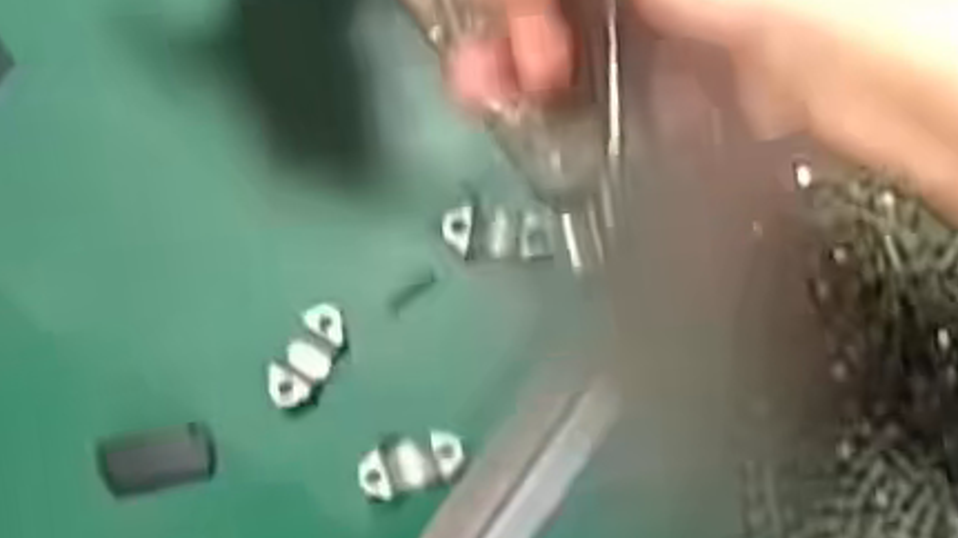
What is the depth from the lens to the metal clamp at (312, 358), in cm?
57.2
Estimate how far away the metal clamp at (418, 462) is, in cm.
57.6
